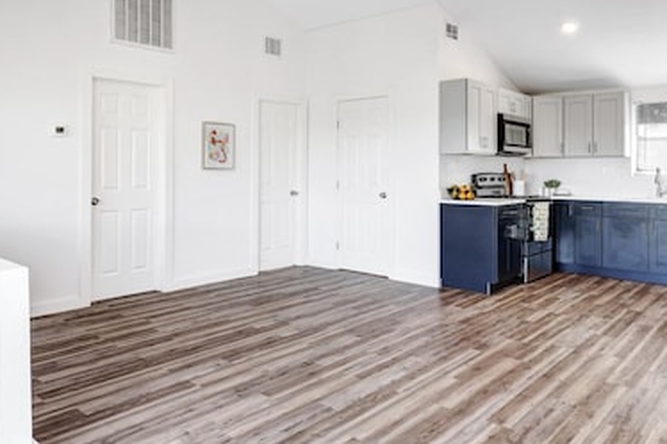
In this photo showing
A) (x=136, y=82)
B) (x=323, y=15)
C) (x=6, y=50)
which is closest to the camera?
(x=6, y=50)

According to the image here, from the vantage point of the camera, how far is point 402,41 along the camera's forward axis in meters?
5.91

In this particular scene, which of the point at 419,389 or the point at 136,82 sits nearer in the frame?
the point at 419,389

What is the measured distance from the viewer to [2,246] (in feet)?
14.7

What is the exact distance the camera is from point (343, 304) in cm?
515

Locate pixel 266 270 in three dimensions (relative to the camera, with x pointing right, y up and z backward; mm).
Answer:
(-780, -542, -6598)

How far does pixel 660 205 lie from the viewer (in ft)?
19.7

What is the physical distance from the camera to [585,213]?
654cm

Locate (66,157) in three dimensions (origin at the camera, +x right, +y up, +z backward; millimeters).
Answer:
(-2285, 560, -4766)

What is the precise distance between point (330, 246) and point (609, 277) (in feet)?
10.5

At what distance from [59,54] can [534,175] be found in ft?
19.0

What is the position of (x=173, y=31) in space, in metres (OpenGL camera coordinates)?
(-1.60, 1.91, -5.45)

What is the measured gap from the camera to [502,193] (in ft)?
21.9

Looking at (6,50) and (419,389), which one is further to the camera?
(6,50)

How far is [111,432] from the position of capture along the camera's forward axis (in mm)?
2744

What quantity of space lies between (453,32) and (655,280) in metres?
3.47

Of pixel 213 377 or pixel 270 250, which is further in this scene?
pixel 270 250

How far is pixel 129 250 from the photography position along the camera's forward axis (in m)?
5.40

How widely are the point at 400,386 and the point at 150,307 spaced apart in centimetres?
263

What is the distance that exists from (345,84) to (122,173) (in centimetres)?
269

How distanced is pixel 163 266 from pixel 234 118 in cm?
175

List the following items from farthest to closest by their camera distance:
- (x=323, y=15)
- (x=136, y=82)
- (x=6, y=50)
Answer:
(x=323, y=15) > (x=136, y=82) > (x=6, y=50)

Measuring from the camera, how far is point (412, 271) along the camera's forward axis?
6.02 m
